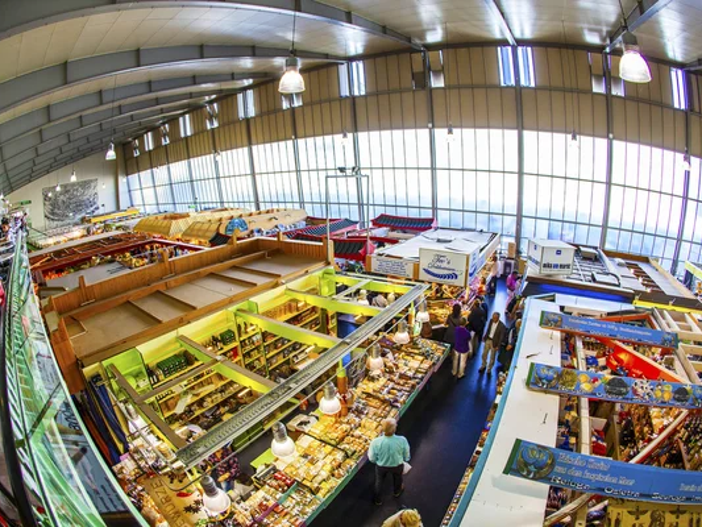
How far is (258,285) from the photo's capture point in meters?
6.69

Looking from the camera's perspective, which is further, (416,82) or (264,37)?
(416,82)

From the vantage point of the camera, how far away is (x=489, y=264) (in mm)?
12746

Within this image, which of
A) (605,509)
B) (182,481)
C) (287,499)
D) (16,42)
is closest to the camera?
(605,509)

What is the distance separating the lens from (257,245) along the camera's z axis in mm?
8828

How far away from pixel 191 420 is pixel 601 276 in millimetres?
8974

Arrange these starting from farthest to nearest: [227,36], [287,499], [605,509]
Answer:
[227,36] → [287,499] → [605,509]

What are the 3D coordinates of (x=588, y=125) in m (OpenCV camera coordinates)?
(9.47, -5.49, 14.17)

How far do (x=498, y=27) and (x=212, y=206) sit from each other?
23.4 metres

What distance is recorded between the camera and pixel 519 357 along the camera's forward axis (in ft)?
14.0

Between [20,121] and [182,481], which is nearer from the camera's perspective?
[182,481]

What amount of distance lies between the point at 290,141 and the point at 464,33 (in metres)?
11.7

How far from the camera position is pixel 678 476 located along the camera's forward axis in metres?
2.38

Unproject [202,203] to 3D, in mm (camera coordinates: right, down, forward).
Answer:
(-12121, -4902, 30187)

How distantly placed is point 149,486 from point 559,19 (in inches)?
583

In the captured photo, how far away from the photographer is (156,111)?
950 inches

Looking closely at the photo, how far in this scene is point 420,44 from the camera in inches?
614

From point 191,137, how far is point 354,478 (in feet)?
97.0

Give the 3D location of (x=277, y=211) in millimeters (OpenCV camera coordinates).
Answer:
(-3356, -2386, 16803)

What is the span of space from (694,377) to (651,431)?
75cm

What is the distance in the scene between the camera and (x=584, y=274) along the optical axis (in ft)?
27.8

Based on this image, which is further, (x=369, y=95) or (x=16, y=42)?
(x=369, y=95)

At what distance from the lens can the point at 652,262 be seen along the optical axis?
10.1 meters
